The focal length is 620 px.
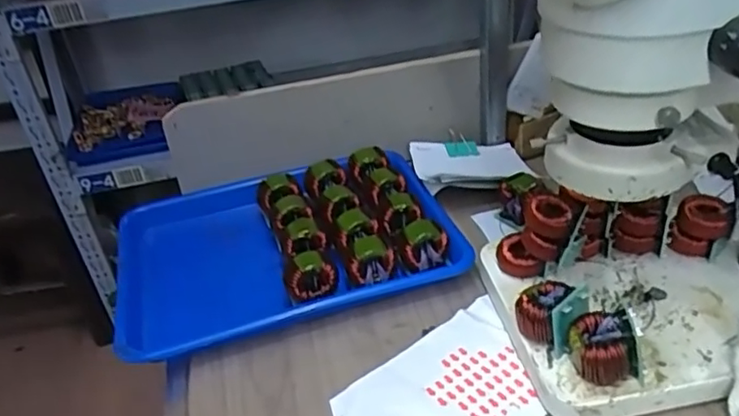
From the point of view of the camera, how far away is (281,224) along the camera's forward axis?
64.0 centimetres

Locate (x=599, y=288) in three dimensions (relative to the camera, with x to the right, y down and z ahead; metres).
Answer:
(0.198, 0.069, 0.532)

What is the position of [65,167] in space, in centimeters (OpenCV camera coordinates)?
(-69.5, -9.2, 141.1)

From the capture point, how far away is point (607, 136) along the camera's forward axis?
1.309 feet

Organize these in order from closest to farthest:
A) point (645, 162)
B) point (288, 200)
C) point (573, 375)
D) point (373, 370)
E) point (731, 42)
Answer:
point (731, 42)
point (645, 162)
point (573, 375)
point (373, 370)
point (288, 200)

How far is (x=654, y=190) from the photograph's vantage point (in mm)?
399

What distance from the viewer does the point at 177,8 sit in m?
1.280

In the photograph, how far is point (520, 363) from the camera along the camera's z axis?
50.7 centimetres

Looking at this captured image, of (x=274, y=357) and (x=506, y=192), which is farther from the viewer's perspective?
(x=506, y=192)

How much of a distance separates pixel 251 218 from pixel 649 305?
1.419 feet

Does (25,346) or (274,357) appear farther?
(25,346)

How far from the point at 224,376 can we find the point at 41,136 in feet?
3.469

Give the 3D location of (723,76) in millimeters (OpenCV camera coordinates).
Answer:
(207, -77, 362)

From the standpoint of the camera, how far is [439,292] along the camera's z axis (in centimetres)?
59.0

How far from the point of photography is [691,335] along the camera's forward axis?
48.1 cm

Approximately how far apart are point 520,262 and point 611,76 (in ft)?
0.724

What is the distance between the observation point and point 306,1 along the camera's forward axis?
4.333 ft

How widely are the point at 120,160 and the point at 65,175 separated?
12.6 centimetres

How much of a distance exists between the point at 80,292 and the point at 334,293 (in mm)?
1278

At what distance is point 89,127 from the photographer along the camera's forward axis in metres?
1.589

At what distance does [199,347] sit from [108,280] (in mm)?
1169

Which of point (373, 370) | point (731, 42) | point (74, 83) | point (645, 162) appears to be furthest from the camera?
point (74, 83)

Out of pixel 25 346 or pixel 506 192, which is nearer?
pixel 506 192
